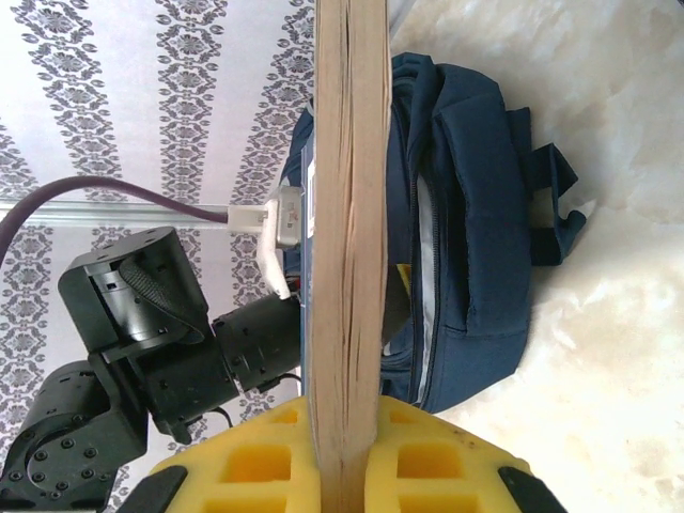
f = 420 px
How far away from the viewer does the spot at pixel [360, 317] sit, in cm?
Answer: 6.7 cm
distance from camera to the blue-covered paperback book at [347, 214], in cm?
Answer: 6.7 cm
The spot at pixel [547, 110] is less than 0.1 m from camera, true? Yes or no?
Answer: No
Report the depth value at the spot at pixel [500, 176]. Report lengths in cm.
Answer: 25.7 cm
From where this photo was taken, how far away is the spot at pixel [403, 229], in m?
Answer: 0.328 m
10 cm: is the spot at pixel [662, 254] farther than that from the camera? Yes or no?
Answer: Yes
